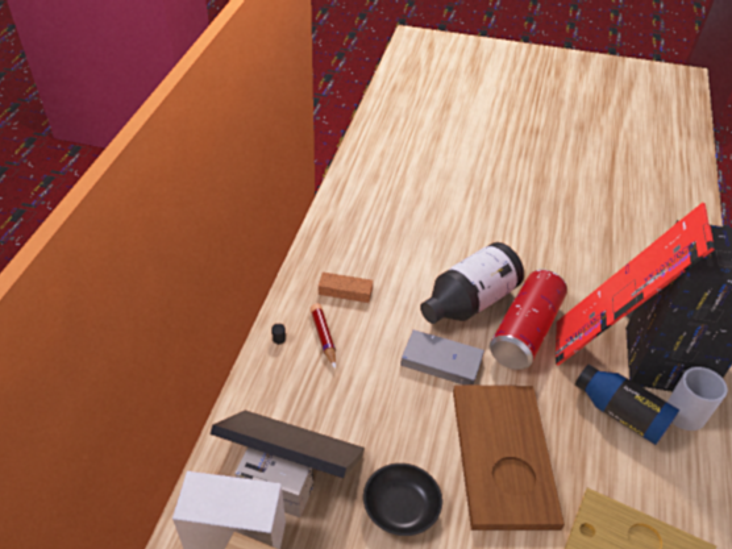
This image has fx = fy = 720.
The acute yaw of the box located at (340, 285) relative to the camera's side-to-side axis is 11 deg.
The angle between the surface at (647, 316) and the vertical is 0 deg.
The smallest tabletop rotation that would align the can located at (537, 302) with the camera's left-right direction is 61 deg.
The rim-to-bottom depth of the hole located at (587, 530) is 0.8 cm.
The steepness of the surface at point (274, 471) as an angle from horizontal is 0 deg.
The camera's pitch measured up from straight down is 45 deg.
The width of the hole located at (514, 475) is 4.6 cm.
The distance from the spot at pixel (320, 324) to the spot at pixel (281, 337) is 5.1 cm.
